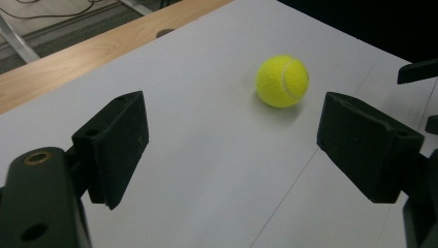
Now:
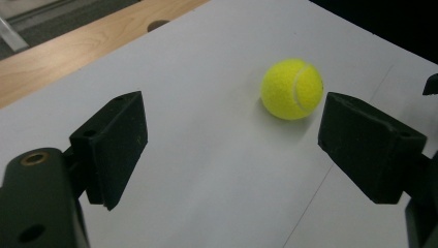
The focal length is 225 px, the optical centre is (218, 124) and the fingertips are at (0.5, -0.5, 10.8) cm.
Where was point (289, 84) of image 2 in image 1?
[279, 74]
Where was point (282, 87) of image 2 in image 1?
[273, 77]
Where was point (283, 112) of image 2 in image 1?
[275, 100]
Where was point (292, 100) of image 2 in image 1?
[282, 88]
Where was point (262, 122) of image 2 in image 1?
[258, 111]
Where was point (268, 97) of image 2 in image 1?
[261, 87]
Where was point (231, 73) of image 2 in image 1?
[230, 71]
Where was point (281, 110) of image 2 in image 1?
[273, 98]
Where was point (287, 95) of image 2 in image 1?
[277, 83]
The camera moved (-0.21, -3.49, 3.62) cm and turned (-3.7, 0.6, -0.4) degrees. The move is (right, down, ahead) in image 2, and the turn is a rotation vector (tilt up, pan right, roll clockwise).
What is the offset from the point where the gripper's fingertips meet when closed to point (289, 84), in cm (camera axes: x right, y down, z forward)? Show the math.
In image 1: (279, 74)
Lens distortion: small
Without the rotation = (279, 74) rotated by (3.7, -0.6, 0.4) degrees = (278, 59)
Disparity in y = 59 − 84 = -25 px
Pixels from centre = 59 − 124 = -65 px
Depth = (focal length × move down − pixels from centre × move ahead) / disparity = (225 × (-3.49) − (-65) × 3.62) / (-25) = (-785.25 − (-235.3)) / (-25) = -549.95 / (-25) = 22.0 cm
Right of the camera = (x − centre x) × depth / focal length = (289 − 218) × 22.0 / 225 = 6.9 cm
Down from the camera = (y − centre y) × depth / focal length = (84 − 124) × 22.0 / 225 = -3.9 cm
From the fingertips = (right, down, depth) − fingertips = (6.9, -3.9, 22.0) − (0.5, -0.5, 10.8) = (6.4, -3.4, 11.2) cm
Between the fingers? no
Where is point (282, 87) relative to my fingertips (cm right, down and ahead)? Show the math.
In image 1: (273, 77)
Lens distortion: small
Without the rotation = (273, 77) rotated by (3.7, -0.6, 0.4) degrees = (272, 62)
Disparity in y = 62 − 87 = -25 px
Pixels from centre = 62 − 124 = -62 px
Depth = (focal length × move down − pixels from centre × move ahead) / disparity = (225 × (-3.49) − (-62) × 3.62) / (-25) = (-785.25 − (-224.44)) / (-25) = -560.81 / (-25) = 22.4 cm
Right of the camera = (x − centre x) × depth / focal length = (282 − 218) × 22.4 / 225 = 6.4 cm
Down from the camera = (y − centre y) × depth / focal length = (87 − 124) × 22.4 / 225 = -3.7 cm
From the fingertips = (right, down, depth) − fingertips = (6.4, -3.7, 22.4) − (0.5, -0.5, 10.8) = (5.9, -3.2, 11.6) cm
Between the fingers? no
